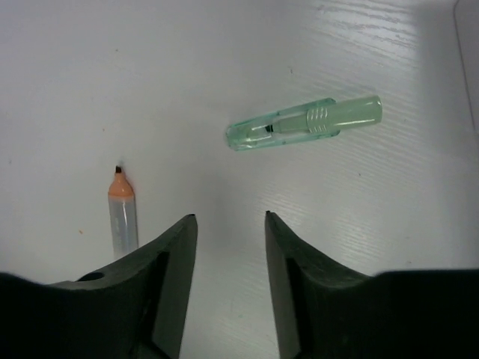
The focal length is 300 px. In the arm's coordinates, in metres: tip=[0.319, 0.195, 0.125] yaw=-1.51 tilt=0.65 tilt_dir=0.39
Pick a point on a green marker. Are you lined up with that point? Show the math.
Green marker: pixel (316, 120)
Spot straight below the gripper: (263, 175)
Offset right in the image ≈ 0.040 m
Offset up in the image ≈ 0.045 m
Image right, in the arm's axes = (cos(yaw), sin(yaw)) = (cos(-1.51), sin(-1.51)) = (0.061, -0.998)
Image up, in the arm's axes = (-sin(yaw), cos(yaw)) = (0.998, 0.061)
Move = offset right × image right + offset up × image up = 0.040 × (0.061, -0.998) + 0.045 × (0.998, 0.061) = (0.047, -0.037) m
Target = tip + move = (0.319, 0.195) + (0.047, -0.037) = (0.366, 0.158) m
Distance to move = √(0.047² + (-0.037)²) = 0.060 m
Lined up (within 0.02 m)? 0.060 ≥ 0.02, so no
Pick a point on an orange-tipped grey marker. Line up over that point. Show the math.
Orange-tipped grey marker: pixel (122, 209)
Spot straight below the gripper: (263, 175)
Offset right in the image ≈ -0.127 m
Offset up in the image ≈ -0.036 m
Image right, in the arm's axes = (cos(yaw), sin(yaw)) = (cos(-1.51), sin(-1.51)) = (0.061, -0.998)
Image up, in the arm's axes = (-sin(yaw), cos(yaw)) = (0.998, 0.061)
Move = offset right × image right + offset up × image up = -0.127 × (0.061, -0.998) + (-0.036) × (0.998, 0.061) = (-0.044, 0.125) m
Target = tip + move = (0.319, 0.195) + (-0.044, 0.125) = (0.275, 0.320) m
Distance to move = √((-0.044)² + 0.125²) = 0.133 m
Lined up to begin with (within 0.02 m)? 0.133 ≥ 0.02, so no
